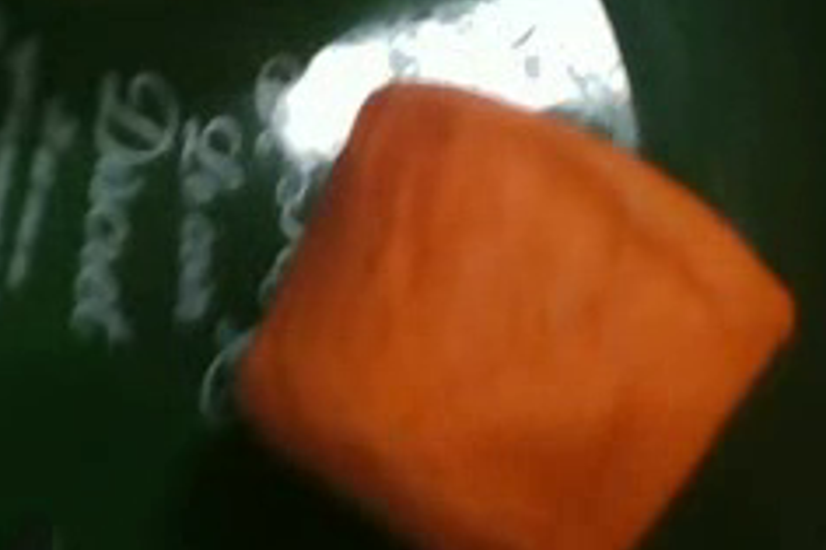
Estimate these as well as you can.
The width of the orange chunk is 5.5 centimetres.
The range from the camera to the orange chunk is 24.5 centimetres.
